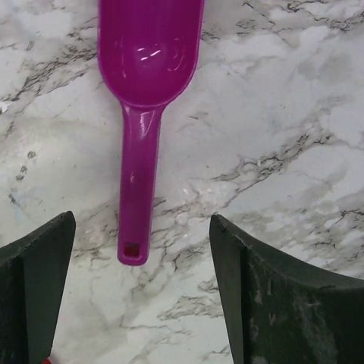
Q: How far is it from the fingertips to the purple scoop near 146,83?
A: 0.09 meters, roughly.
